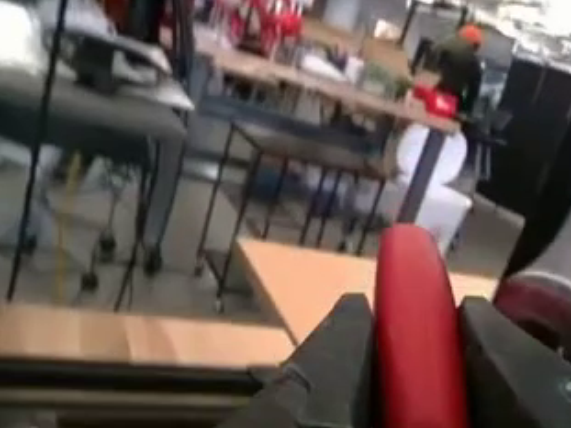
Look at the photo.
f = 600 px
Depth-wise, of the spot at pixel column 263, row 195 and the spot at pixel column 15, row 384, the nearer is the spot at pixel column 15, row 384.
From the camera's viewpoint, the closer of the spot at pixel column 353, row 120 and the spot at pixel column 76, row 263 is the spot at pixel column 76, row 263.
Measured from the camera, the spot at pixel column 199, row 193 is 2.91 metres away.
